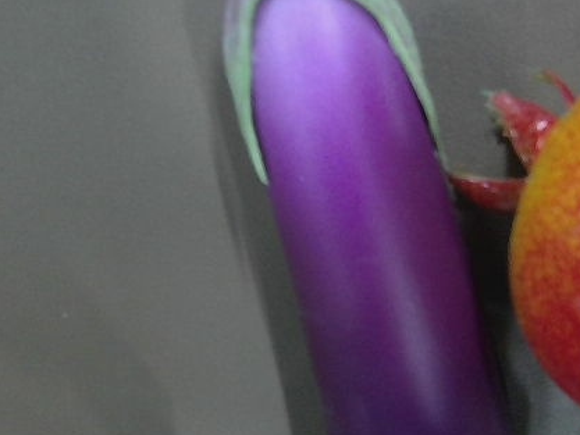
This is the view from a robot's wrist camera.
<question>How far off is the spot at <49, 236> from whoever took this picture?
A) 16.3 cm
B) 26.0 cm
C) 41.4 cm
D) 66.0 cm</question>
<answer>A</answer>
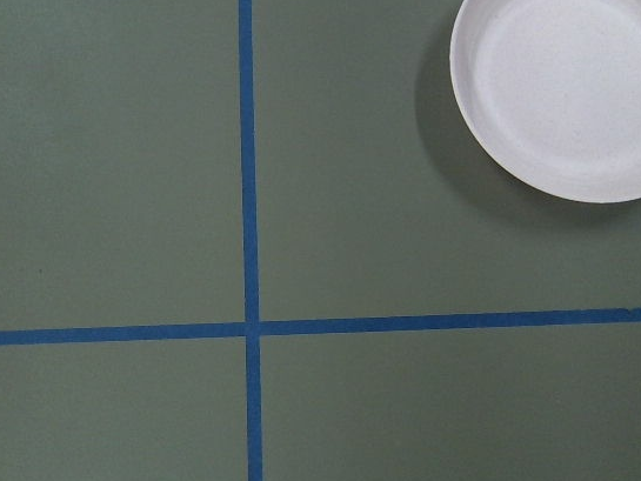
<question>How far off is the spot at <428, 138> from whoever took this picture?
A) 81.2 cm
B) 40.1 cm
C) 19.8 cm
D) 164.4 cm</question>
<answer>B</answer>
